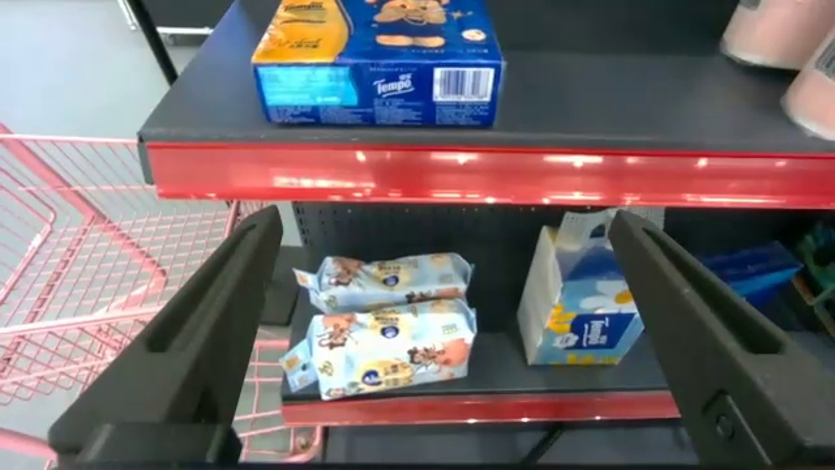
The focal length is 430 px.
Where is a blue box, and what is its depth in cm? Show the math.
Position in the image: (393, 63)
Opposite edges: (253, 63), (502, 63)
Apparent span = 502 - 253 = 249 px
Actual span ≈ 15.5 cm
Distance = focal length * actual span / apparent span = 430 * 15.5 / 249 = 26.8 cm
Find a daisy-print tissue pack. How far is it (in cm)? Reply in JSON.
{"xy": [581, 325], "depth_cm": 54.8}
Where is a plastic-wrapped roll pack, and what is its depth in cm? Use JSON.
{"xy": [778, 28], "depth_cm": 36.6}
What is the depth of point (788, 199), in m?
0.31
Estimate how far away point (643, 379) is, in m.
0.62
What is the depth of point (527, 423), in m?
0.97
